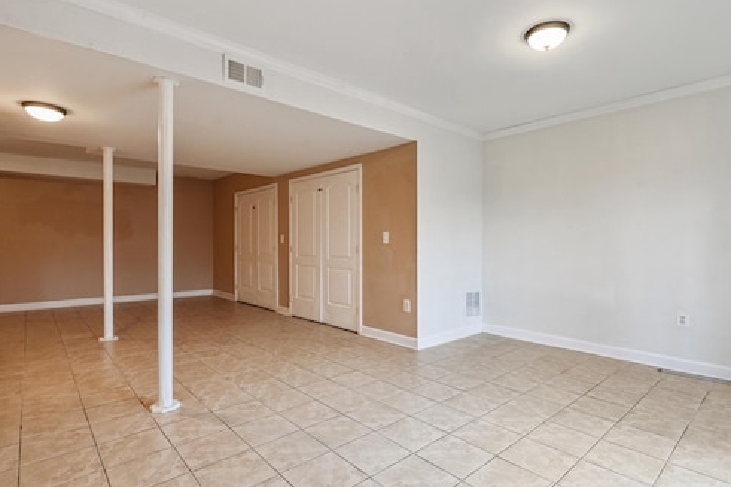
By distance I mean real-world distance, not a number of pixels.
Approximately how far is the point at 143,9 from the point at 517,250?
4.20 meters

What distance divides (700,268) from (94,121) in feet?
18.7

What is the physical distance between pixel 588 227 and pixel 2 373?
5762 millimetres

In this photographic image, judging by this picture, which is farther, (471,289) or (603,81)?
(471,289)

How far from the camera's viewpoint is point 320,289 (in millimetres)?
5424

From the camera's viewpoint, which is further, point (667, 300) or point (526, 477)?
point (667, 300)

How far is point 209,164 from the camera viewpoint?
5408 mm

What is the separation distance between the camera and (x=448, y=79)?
325 centimetres

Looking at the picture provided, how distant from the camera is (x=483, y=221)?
16.1 feet

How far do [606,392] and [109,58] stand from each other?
4.24 metres

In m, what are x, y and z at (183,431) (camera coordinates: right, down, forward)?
(-1.13, 1.17, 2.39)

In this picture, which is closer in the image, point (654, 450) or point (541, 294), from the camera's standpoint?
point (654, 450)

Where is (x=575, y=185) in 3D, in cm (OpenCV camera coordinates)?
(230, -64, 407)

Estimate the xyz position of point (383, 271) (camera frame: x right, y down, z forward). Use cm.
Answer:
(22, 34, 451)

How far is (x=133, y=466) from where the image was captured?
2014 mm

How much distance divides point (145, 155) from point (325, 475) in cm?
469

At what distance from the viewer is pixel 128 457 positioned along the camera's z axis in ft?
6.89

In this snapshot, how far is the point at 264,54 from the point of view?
282cm

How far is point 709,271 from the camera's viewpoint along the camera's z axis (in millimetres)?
3263

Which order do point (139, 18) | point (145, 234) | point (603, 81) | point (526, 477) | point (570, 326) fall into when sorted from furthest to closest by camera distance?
1. point (145, 234)
2. point (570, 326)
3. point (603, 81)
4. point (139, 18)
5. point (526, 477)

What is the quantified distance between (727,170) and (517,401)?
2.69m

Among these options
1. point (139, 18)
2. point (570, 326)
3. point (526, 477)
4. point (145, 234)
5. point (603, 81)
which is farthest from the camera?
point (145, 234)

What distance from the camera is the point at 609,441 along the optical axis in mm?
2250
